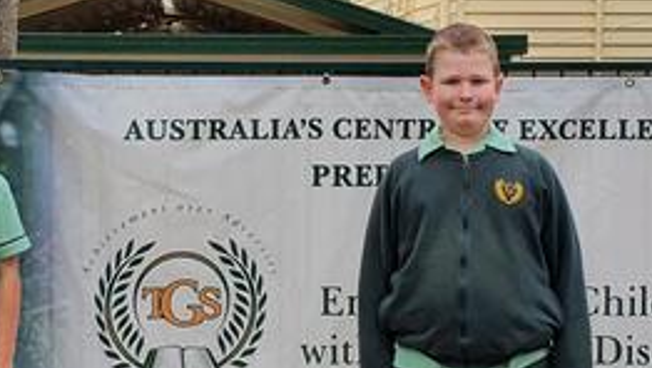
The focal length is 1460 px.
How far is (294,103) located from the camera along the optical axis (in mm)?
4474

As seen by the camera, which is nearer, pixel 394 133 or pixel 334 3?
pixel 394 133

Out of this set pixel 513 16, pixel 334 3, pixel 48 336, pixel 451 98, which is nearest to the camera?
pixel 451 98

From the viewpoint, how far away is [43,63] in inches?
172

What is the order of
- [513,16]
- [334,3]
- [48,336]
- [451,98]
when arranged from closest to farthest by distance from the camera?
[451,98] → [48,336] → [334,3] → [513,16]

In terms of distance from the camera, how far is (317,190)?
178 inches

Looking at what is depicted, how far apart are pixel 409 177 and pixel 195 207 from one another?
3.04ft

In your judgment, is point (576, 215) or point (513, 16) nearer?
point (576, 215)

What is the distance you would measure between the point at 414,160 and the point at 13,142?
1.32 metres

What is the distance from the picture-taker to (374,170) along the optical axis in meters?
4.52

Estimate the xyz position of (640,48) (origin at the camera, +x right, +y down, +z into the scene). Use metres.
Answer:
(3.22, -1.40, 15.28)

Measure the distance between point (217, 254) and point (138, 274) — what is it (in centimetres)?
25

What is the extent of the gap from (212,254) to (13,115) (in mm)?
745

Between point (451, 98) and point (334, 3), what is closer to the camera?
point (451, 98)

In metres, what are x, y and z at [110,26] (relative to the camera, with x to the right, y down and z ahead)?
(-1.80, -1.32, 12.06)

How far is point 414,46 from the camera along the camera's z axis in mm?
11043

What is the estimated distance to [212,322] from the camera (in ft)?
14.7

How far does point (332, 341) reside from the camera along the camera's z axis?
14.9 ft

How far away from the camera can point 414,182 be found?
3755mm

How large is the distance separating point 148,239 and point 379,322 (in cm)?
97

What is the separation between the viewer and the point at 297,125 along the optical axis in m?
4.48

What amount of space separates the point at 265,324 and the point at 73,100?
2.97ft

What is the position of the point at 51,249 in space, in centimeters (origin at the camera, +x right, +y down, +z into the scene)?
(-84, 20, 440)
